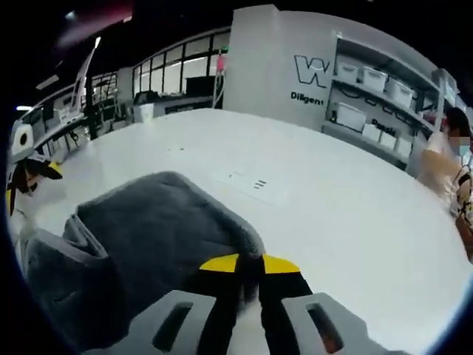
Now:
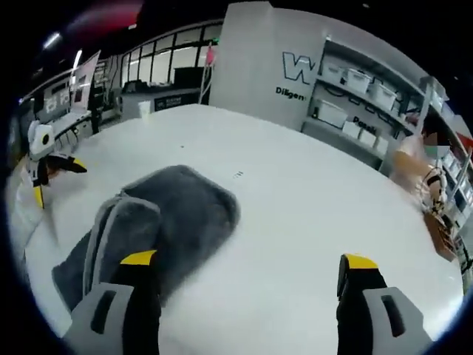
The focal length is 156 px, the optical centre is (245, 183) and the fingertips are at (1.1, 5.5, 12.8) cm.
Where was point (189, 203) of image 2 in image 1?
[173, 232]
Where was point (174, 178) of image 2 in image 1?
[154, 192]
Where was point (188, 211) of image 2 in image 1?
[169, 246]
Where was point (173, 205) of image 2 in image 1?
[146, 236]
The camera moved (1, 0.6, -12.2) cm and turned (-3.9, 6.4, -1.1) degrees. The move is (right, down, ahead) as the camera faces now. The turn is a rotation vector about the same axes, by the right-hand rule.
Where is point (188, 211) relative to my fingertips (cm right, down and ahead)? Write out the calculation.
Same point in image 1: (169, 246)
Lens distortion: too large to triangulate
Depth ~ 22.1 cm
Right of the camera ~ -8.6 cm
Down from the camera ~ 4.2 cm
Offset = (right, down, depth) - fingertips = (-8.6, 4.2, 22.1) - (1.1, 5.5, 12.8) = (-9.7, -1.3, 9.3) cm
Between the fingers? no
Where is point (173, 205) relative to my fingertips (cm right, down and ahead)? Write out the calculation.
Same point in image 1: (146, 236)
Lens distortion: too large to triangulate
Depth ~ 22.0 cm
Right of the camera ~ -11.1 cm
Down from the camera ~ 3.4 cm
Offset = (right, down, depth) - fingertips = (-11.1, 3.4, 22.0) - (1.1, 5.5, 12.8) = (-12.2, -2.1, 9.2) cm
Between the fingers? no
